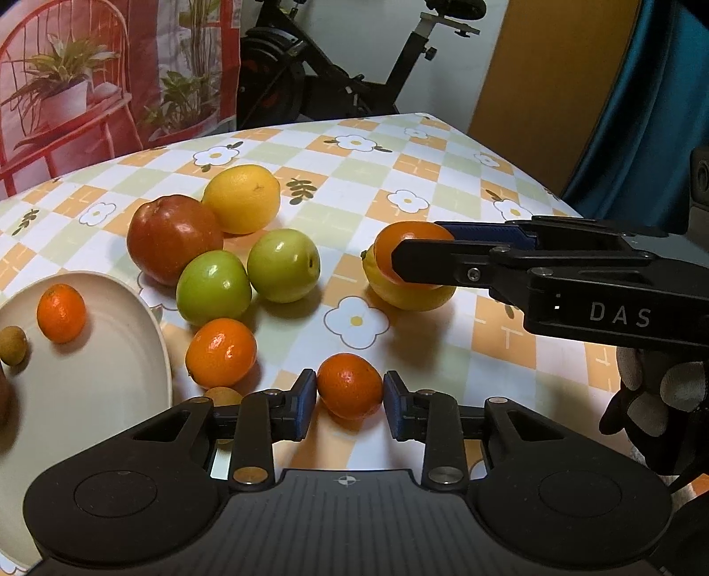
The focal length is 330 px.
> What's the distance to the surface at 258,410 from the camera position?
9.2 centimeters
> Pick the farther one: the surface at 581,99 or the surface at 411,216.
the surface at 581,99
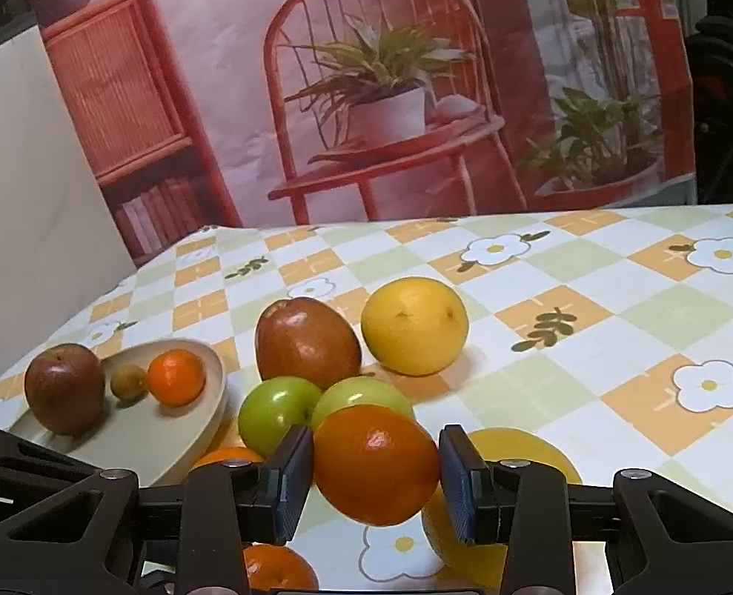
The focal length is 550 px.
> What's the distance to the surface at 586,72 from the camera position?
100.2 centimeters
> Pick the farther one: the surface at 69,519 or the surface at 359,292.
the surface at 359,292
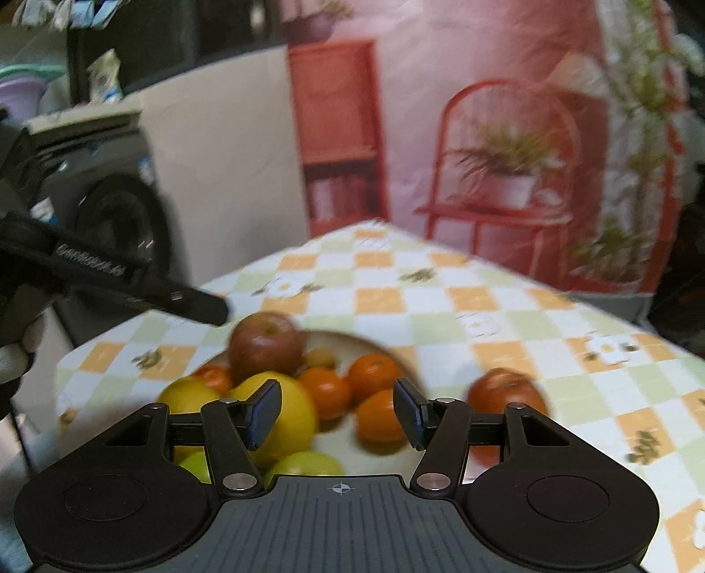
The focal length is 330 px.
> What's the distance to the surface at 570,275 from the camera position?
81.6 centimeters
> Pick the farther one: the surface at 388,431 or the surface at 371,202.
the surface at 371,202
